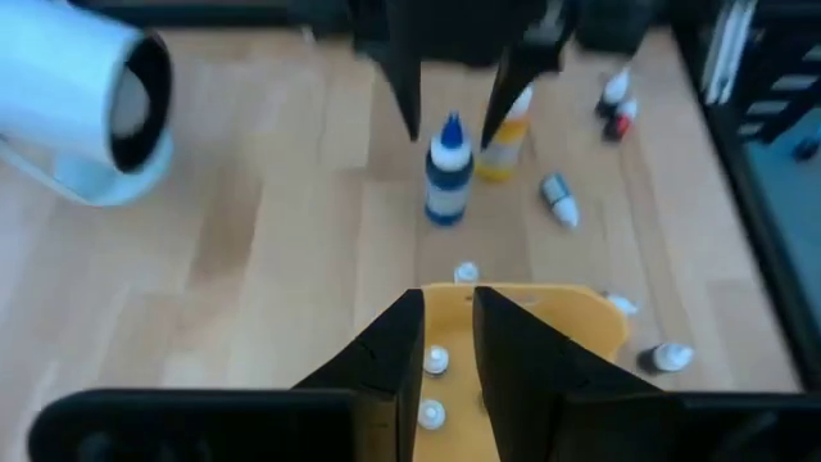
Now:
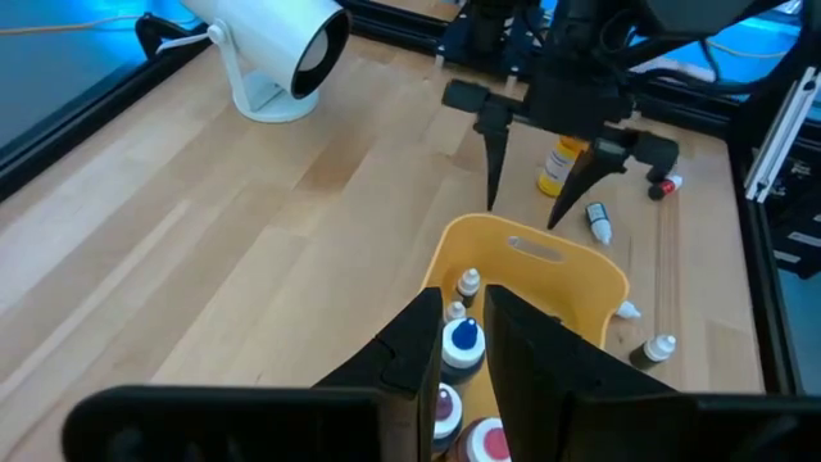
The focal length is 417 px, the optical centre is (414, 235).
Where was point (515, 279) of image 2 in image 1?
hidden
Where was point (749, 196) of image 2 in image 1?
[711, 100]
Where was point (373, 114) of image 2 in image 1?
[251, 143]
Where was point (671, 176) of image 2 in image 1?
[623, 105]
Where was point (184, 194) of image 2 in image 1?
[45, 354]
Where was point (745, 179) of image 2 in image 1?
[702, 77]
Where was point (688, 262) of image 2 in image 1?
[668, 213]
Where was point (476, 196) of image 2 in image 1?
[409, 216]
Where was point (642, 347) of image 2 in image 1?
[649, 354]
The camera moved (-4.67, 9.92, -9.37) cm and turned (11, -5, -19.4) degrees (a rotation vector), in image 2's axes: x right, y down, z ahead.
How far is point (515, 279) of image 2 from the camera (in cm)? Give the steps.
In image 1: hidden, so can't triangulate
Depth ~ 37.1 cm
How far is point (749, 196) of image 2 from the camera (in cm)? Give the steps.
In image 1: (711, 100)
Lens distortion: small
Without the rotation = (711, 100) rotated by (-11, 5, 19.4) degrees = (779, 292)
Disparity in y = 292 - 196 = 96 px
Pixels from centre = 292 - 235 = 57 px
Depth = (focal length * move down - pixels from centre * move ahead) / disparity = (417 * 9.92 - 57 * (-9.37)) / 96 = (4136.64 - (-534.09)) / 96 = 4670.73 / 96 = 48.7 cm
